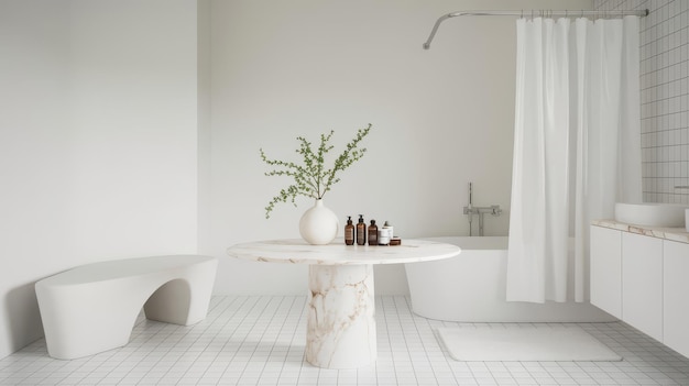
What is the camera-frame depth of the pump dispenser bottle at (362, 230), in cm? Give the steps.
Edges: (361, 214), (361, 245)
True span across the view ≈ 16.2 cm
Span in pixels = 245 − 214 = 31 px
Focal length ≈ 560 px
Depth = focal length × true span ÷ span in pixels = 560 × 16.2 ÷ 31 = 292.6 cm
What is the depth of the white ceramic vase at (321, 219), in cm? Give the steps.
Edges: (318, 199), (318, 245)
True span across the view ≈ 23.3 cm
Span in pixels = 245 − 199 = 46 px
Depth = focal length × true span ÷ span in pixels = 560 × 23.3 ÷ 46 = 283.7 cm
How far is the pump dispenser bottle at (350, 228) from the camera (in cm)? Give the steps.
Edges: (349, 216), (349, 245)
True span across the view ≈ 15.1 cm
Span in pixels = 245 − 216 = 29 px
Depth = focal length × true span ÷ span in pixels = 560 × 15.1 ÷ 29 = 291.6 cm
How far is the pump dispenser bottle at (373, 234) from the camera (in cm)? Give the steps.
Edges: (373, 219), (373, 245)
True span across the view ≈ 13.6 cm
Span in pixels = 245 − 219 = 26 px
Depth = focal length × true span ÷ span in pixels = 560 × 13.6 ÷ 26 = 292.9 cm
